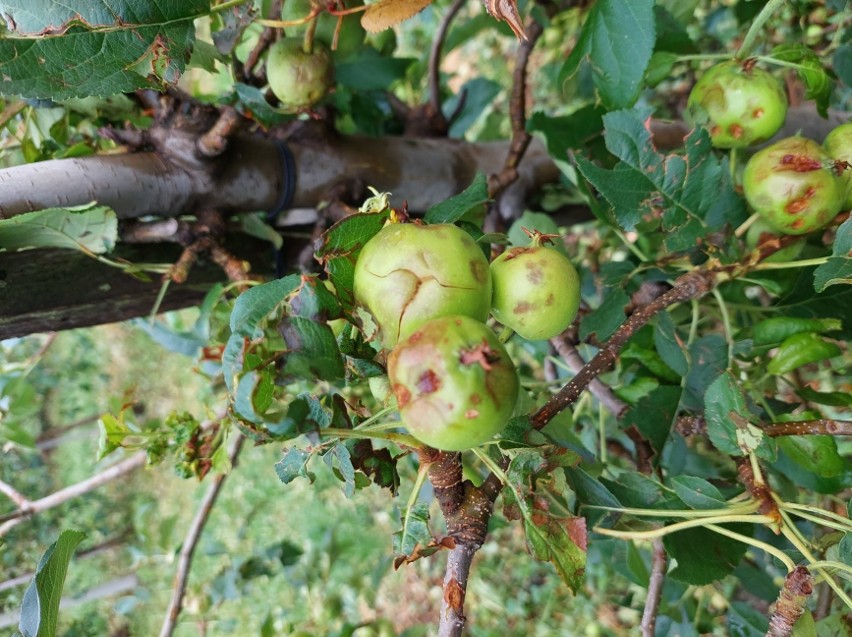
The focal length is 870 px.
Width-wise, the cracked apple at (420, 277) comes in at 40 mm.
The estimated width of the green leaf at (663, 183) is 48 mm.
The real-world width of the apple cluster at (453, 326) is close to 64 mm.
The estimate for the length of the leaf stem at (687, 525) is 60 mm.
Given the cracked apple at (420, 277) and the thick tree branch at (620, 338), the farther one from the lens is the thick tree branch.
